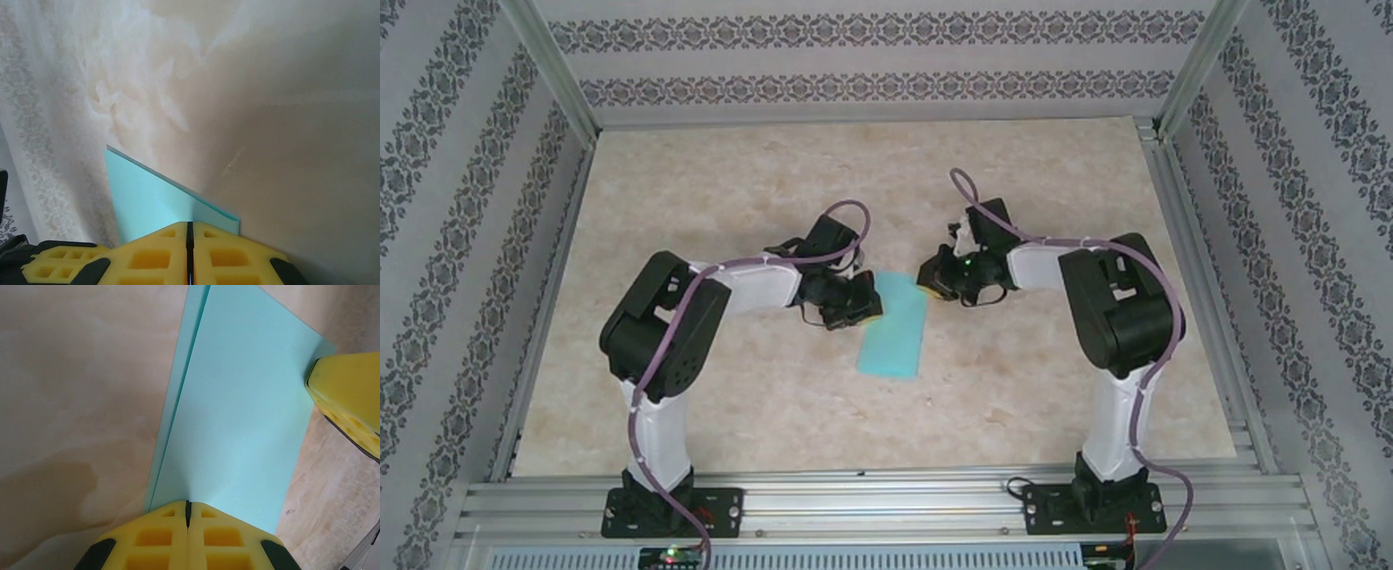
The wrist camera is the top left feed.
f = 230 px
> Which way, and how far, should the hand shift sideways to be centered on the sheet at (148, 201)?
left: 2.1cm
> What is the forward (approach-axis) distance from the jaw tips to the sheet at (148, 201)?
2.5cm
